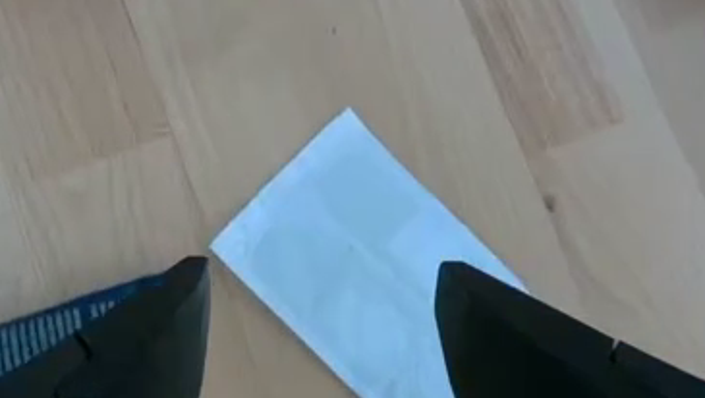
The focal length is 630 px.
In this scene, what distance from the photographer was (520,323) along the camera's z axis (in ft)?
0.276

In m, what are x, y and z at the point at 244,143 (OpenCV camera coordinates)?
(-0.031, -0.016, 0.175)

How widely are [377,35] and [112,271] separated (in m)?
0.102

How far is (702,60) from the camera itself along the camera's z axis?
0.207 m

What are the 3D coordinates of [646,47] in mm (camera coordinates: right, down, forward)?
(89, -47, 204)

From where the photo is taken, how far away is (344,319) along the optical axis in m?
0.175

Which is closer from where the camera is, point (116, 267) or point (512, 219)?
point (116, 267)

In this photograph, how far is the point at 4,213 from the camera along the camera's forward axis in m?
0.159

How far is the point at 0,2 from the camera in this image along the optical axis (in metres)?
0.164

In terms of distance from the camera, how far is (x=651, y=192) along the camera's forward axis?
7.85 inches

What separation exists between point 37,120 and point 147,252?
4.8cm

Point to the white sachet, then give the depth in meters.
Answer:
[364, 277], 0.178 meters

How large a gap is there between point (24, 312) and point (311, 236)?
0.265ft

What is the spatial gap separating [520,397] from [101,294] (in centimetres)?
11.5

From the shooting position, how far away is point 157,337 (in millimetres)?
72

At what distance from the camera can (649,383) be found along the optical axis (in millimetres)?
70

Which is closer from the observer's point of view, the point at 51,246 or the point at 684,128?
the point at 51,246

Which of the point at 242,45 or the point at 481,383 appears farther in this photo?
the point at 242,45
